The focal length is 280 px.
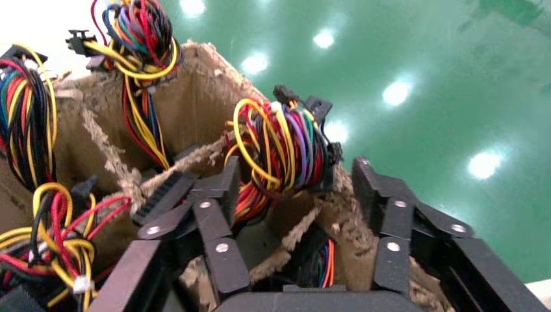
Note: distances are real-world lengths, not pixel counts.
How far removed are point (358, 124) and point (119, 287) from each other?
1.251 ft

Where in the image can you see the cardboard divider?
(295, 236)

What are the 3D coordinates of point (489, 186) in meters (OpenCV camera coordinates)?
(0.291, 0.037, 0.385)

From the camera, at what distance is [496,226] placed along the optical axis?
1.152ft

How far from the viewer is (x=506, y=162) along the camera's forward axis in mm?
416

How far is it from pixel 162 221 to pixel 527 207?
466 mm

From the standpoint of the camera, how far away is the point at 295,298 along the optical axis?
0.219ft

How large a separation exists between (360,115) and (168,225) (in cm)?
36.8

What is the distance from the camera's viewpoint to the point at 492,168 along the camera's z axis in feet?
1.326

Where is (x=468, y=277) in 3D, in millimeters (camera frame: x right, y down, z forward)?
(60, 37, 88)

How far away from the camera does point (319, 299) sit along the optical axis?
6.7cm

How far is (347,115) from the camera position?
41.8cm

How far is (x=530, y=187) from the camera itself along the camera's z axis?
39.5cm

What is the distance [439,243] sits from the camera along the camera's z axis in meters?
0.103

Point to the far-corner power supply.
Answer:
(283,153)
